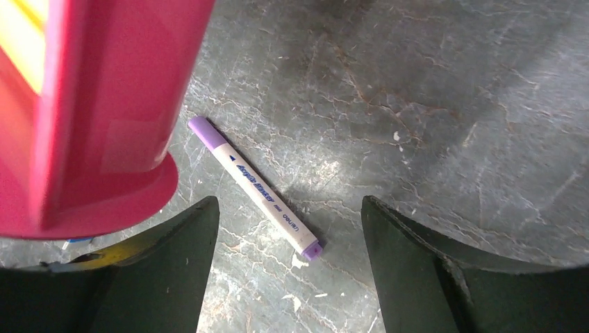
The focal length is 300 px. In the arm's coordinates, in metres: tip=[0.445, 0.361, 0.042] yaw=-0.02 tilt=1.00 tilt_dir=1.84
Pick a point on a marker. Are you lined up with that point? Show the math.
Marker: pixel (301, 238)
Going straight down, the gripper lands at: (289, 201)
Gap right in the image ≈ -0.002 m
Gap up in the image ≈ -0.022 m
Image right, in the arm's axes = (cos(yaw), sin(yaw)) = (cos(-0.02), sin(-0.02)) = (1.000, -0.020)
Image up, in the arm's axes = (-sin(yaw), cos(yaw)) = (0.020, 1.000)
Move = gap right · image right + gap up · image up = -0.002 · (1.000, -0.020) + (-0.022) · (0.020, 1.000) = (-0.002, -0.022) m
New position = tip + move = (0.445, 0.361) + (-0.002, -0.022) = (0.443, 0.339) m
Length of the move = √((-0.002)² + (-0.022)²) = 0.022 m
Lined up (within 0.02 m)? 0.022 ≥ 0.02, so no
